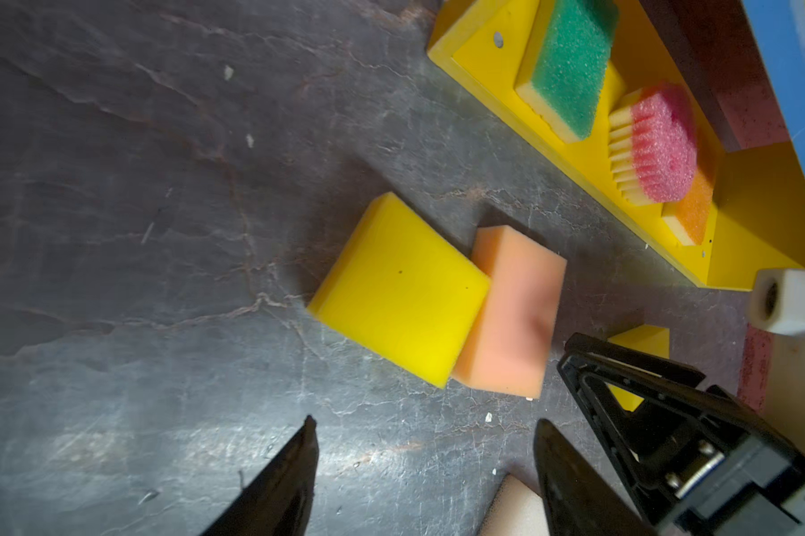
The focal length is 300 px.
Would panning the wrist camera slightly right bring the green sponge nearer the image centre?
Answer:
yes
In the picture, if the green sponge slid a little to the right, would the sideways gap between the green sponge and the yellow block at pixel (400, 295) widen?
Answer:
yes
